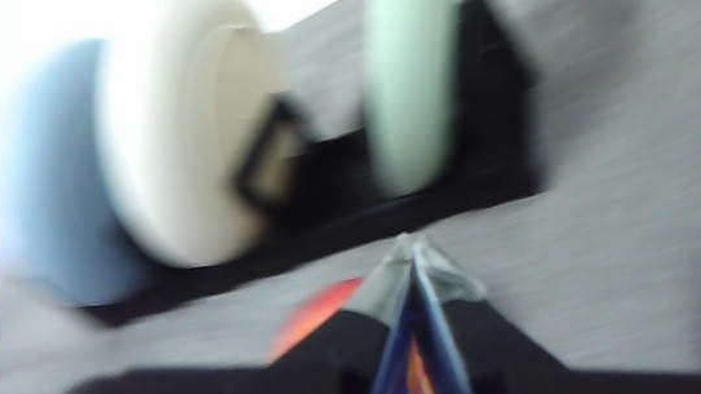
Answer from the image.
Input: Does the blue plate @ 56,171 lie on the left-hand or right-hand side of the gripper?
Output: Hmm, left.
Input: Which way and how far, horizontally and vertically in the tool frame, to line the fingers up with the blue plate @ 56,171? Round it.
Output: It's 9 inches to the left and 3 inches down in the gripper's frame.
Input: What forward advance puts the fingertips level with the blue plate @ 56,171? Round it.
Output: Approx. 9 inches.
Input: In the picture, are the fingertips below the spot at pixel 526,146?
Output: Yes.
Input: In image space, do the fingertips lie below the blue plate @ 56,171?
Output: Yes.
